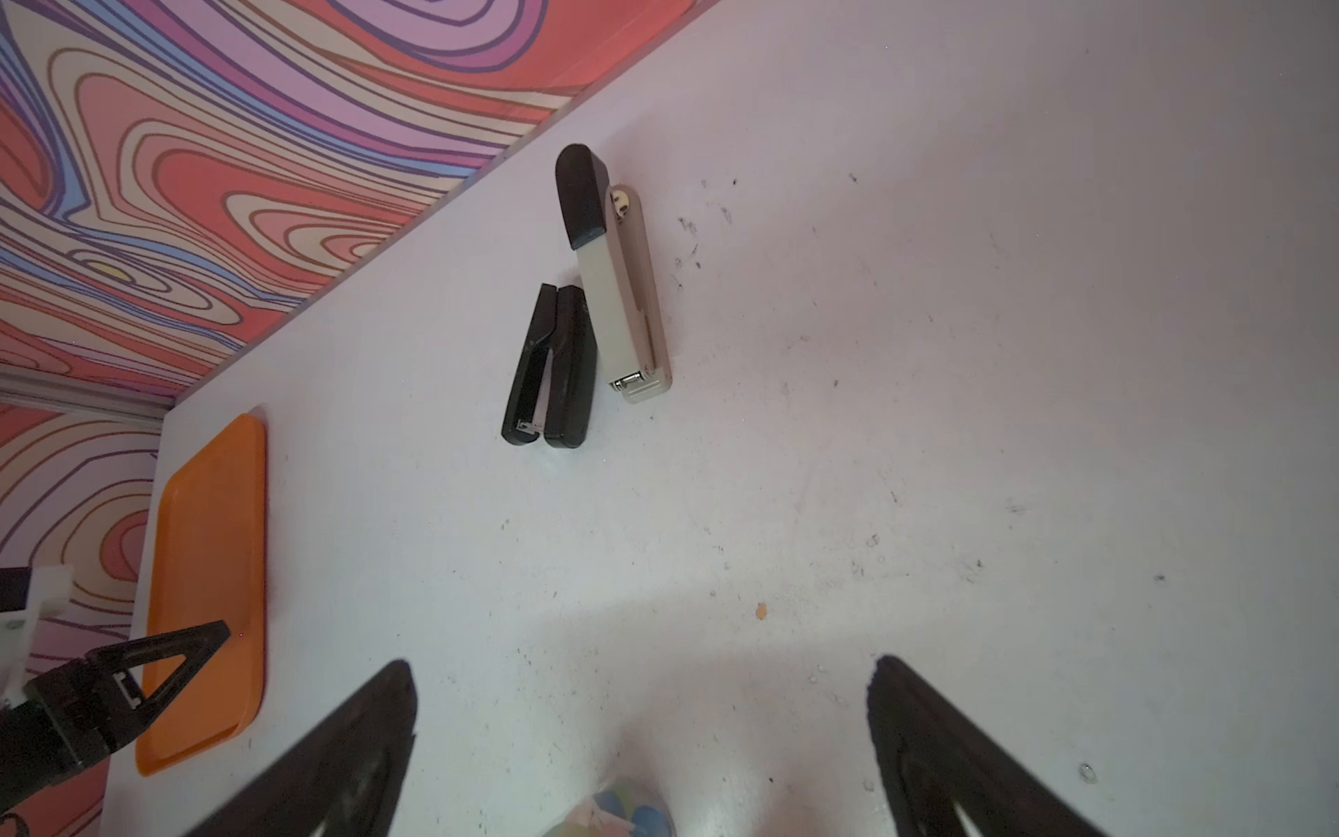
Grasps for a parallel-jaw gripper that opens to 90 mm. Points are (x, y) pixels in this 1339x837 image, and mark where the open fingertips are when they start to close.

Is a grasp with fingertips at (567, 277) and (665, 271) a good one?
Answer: Yes

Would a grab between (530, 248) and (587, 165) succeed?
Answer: No

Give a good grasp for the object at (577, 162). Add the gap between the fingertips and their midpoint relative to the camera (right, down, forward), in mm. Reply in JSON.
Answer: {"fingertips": [[580, 310], [651, 227]], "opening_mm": 67, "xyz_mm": [-21, -90, 308]}

